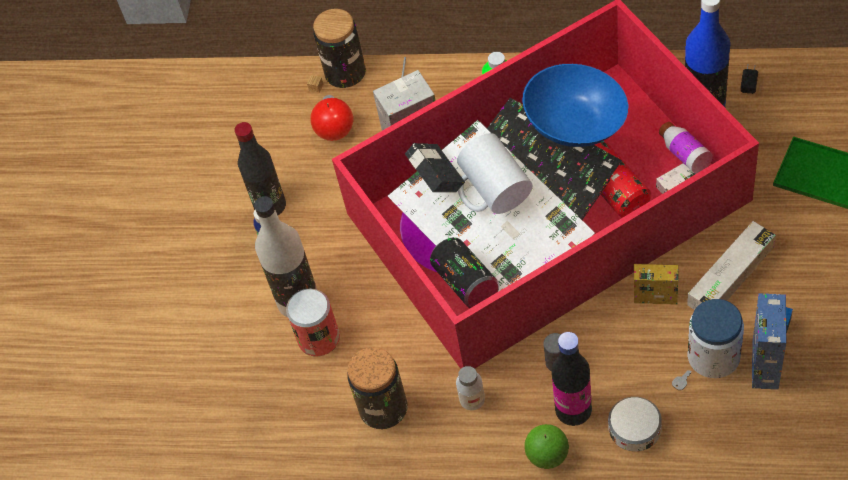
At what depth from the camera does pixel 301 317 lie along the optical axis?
2544 mm

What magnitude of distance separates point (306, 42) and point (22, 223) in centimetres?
128.7

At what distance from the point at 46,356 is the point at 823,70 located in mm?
1496

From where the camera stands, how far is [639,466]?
2449mm

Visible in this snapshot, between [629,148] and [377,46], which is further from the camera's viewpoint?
[377,46]

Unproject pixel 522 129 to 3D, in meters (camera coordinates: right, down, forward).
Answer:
(0.173, -0.194, 2.700)

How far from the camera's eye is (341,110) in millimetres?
2825

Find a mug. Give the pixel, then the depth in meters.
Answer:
(493, 175), 2.562 meters

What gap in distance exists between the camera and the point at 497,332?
2530 mm

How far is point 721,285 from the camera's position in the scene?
2564mm

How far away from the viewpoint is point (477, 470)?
2.48 meters

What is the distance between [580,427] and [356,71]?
0.84m

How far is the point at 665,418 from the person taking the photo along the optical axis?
2489 mm

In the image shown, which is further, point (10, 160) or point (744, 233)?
point (10, 160)

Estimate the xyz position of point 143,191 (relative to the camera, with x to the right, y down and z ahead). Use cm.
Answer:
(-52.2, -9.0, 286.2)

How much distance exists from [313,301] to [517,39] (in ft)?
4.99

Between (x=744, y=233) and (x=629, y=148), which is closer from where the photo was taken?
(x=744, y=233)

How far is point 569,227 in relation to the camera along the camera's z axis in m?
2.60
